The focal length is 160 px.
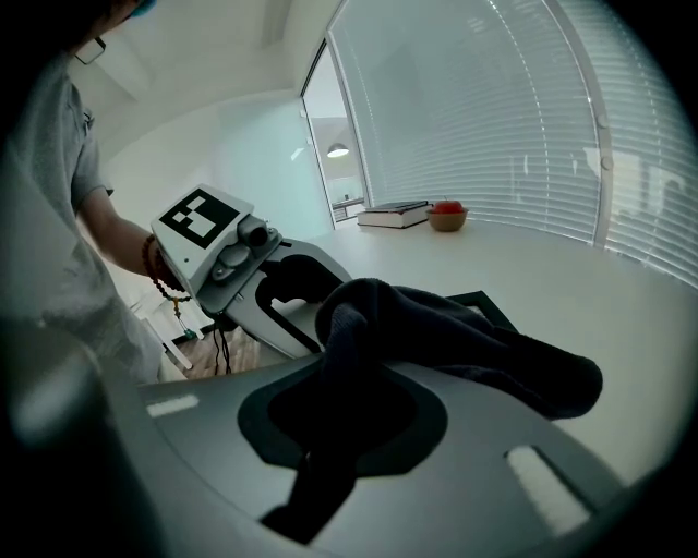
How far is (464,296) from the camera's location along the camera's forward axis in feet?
0.495

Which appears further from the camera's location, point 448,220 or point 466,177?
point 466,177

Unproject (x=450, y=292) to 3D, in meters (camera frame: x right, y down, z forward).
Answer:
(0.122, 0.022, 0.184)

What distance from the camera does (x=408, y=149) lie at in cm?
60.1

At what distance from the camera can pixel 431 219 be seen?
0.386 m

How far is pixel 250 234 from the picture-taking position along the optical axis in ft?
0.386

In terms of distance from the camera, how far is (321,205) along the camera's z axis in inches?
67.06

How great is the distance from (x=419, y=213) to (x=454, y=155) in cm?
26.6

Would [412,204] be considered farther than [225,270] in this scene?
Yes

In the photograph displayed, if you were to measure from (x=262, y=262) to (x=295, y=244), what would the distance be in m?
0.041

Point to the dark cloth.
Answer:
(468,350)

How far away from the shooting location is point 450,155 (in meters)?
0.457

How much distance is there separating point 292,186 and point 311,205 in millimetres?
272

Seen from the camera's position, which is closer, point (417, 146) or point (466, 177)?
point (466, 177)

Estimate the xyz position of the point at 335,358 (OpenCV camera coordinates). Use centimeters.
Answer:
(-0.8, 4.2, 7.8)

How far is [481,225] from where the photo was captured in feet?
1.325

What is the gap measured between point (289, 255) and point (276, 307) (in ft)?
0.375

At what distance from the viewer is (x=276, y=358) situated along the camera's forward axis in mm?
144
